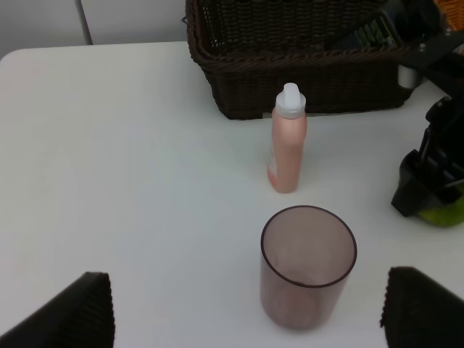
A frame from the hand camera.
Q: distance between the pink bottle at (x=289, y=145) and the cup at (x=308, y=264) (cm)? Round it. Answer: 11 centimeters.
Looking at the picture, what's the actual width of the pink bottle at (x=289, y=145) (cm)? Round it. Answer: 3 centimeters.
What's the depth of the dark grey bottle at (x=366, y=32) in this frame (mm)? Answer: 503 millimeters.
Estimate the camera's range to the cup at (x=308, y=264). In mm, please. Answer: 386 millimeters.
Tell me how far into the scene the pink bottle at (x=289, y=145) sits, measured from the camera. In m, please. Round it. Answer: 0.42 meters.
